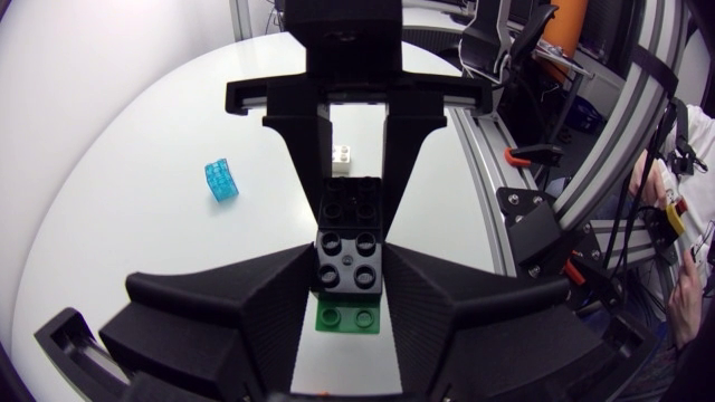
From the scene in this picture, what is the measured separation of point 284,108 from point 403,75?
0.066 meters

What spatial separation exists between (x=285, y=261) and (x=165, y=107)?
0.626 meters

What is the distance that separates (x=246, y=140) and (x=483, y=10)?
43.2cm

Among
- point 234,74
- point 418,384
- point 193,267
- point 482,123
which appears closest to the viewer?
point 418,384

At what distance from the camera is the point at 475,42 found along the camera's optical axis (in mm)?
309

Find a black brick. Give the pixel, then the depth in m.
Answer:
(349, 266), 0.108 m

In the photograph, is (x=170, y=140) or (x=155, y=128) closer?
(x=170, y=140)

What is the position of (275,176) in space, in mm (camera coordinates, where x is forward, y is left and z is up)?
(330, 94, 7)

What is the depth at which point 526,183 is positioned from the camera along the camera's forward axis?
27.3 cm

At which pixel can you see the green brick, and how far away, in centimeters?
(349,319), 10.7 centimeters

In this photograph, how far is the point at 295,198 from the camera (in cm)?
30.6

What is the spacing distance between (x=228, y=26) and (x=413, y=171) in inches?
48.73

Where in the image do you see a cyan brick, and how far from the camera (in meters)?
(223, 182), 0.287 meters

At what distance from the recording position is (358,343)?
0.637 feet

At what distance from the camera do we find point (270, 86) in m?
0.129

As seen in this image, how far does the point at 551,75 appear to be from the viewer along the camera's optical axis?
3.912 feet

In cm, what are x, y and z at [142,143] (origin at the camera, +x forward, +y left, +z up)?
(39.6, 42.0, 7.9)

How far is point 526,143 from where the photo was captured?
1.547 m

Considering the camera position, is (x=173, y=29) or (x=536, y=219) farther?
(x=173, y=29)

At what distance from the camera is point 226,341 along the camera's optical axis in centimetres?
3.3
